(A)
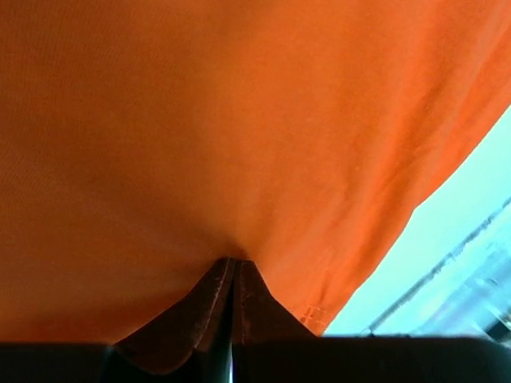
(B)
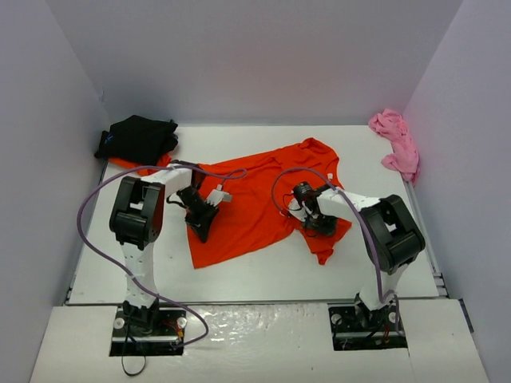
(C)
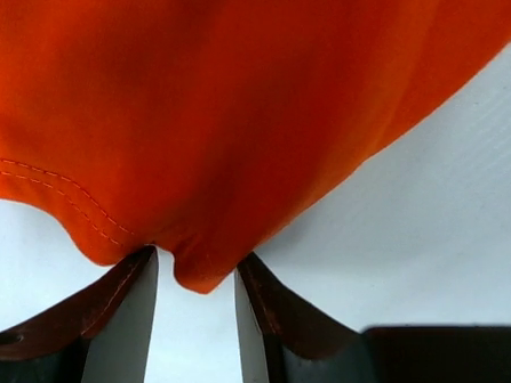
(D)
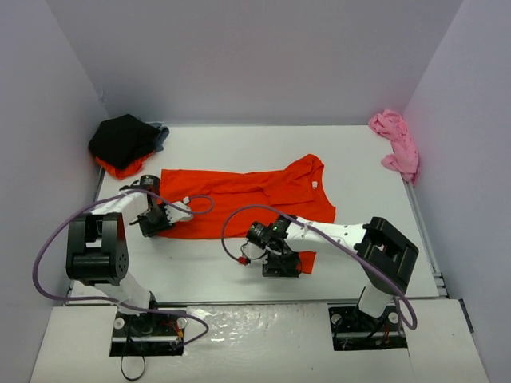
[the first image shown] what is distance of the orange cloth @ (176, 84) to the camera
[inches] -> Judging by eye, the orange cloth @ (176, 84) is 3.7in from the camera.
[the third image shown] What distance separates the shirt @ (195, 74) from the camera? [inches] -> Seen from the camera, the shirt @ (195, 74) lies at a depth of 3.9in.
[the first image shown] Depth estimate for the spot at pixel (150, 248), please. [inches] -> The distance between the lens and the spot at pixel (150, 248) is 4.9in.
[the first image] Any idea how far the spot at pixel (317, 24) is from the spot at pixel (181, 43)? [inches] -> The spot at pixel (317, 24) and the spot at pixel (181, 43) are 1.4in apart.
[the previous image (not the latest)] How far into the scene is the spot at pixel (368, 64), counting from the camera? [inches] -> The z-distance from the camera to the spot at pixel (368, 64) is 3.6in.
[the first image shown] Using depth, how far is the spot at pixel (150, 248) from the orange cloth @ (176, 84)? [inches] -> A string stretched from the spot at pixel (150, 248) to the orange cloth @ (176, 84) would measure 2.0in.
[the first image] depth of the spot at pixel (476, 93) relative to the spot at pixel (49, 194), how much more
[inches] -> The spot at pixel (476, 93) sits deeper in the scene than the spot at pixel (49, 194), by 3.0in.
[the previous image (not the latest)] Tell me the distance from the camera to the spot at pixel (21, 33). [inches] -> In camera coordinates, the spot at pixel (21, 33) has a depth of 3.7in.
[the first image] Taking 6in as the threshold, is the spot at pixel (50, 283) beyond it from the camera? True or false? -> False
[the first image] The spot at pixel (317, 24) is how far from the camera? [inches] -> The z-distance from the camera to the spot at pixel (317, 24) is 4.2in.
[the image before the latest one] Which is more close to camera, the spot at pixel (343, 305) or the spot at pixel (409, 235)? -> Comparing the spot at pixel (343, 305) with the spot at pixel (409, 235), the nearer to the camera is the spot at pixel (409, 235).
